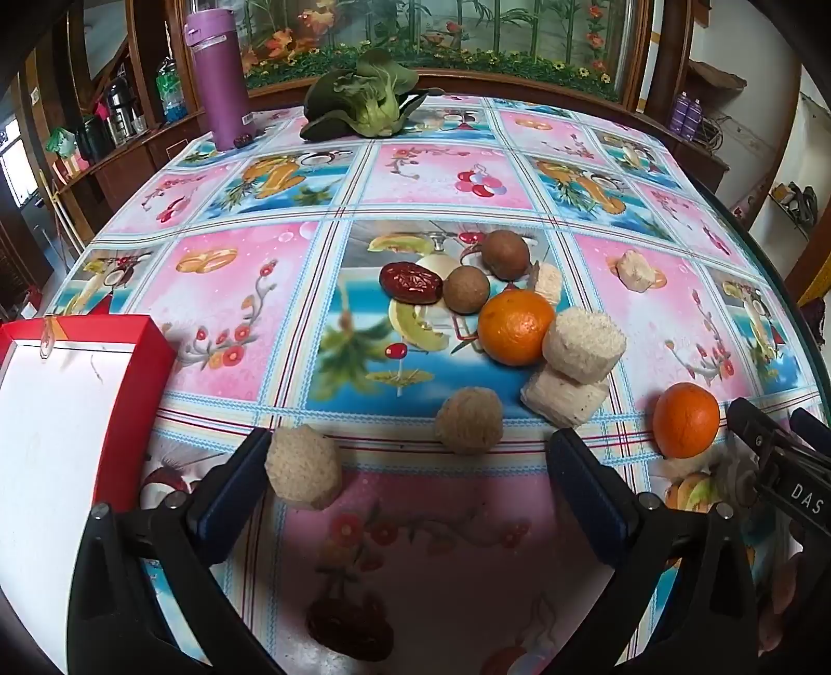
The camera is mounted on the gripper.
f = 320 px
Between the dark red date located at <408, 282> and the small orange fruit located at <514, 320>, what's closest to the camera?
The small orange fruit, by the look of it.
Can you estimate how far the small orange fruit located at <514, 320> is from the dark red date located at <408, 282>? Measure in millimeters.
It comes to 54 mm.
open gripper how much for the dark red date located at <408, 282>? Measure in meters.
It measures about 0.019 m.
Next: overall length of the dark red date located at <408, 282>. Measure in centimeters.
That's around 3.0 cm.
